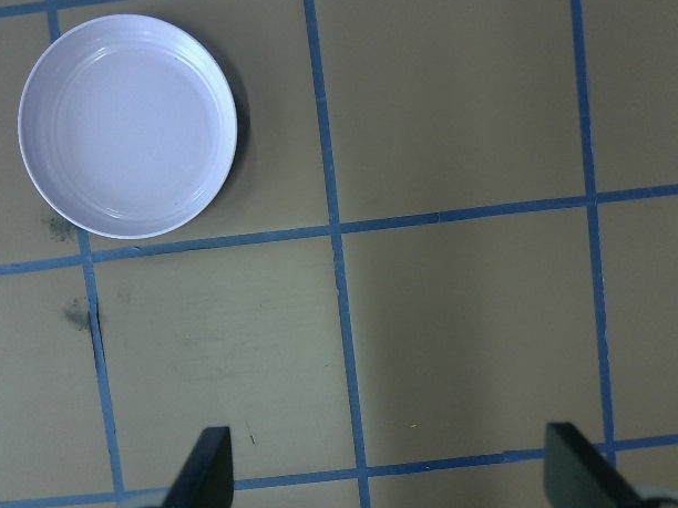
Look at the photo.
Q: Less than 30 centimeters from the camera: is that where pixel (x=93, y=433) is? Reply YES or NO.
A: NO
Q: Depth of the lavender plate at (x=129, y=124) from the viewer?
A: roughly 47.8 centimeters
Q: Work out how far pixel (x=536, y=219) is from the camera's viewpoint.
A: roughly 47.3 centimeters
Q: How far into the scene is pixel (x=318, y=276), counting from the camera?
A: roughly 48.5 centimeters
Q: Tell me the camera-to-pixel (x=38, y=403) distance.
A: roughly 50.4 centimeters
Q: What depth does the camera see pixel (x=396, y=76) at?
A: roughly 46.8 centimeters
